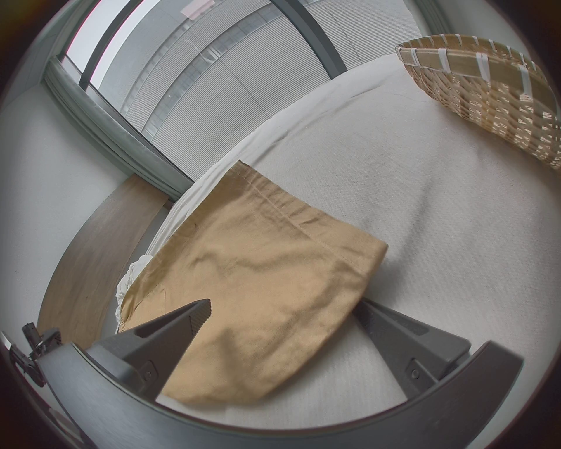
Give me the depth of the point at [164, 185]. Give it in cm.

Looks like 105.2 cm.

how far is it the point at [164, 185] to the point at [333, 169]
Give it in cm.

approx 138.9 cm

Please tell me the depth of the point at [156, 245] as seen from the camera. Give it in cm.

It's roughly 63.4 cm from the lens.

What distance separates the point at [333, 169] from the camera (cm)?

The point at [333, 169] sits about 14.9 cm away.

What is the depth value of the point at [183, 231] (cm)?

Estimated at 22.8 cm.

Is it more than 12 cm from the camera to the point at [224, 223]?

Yes

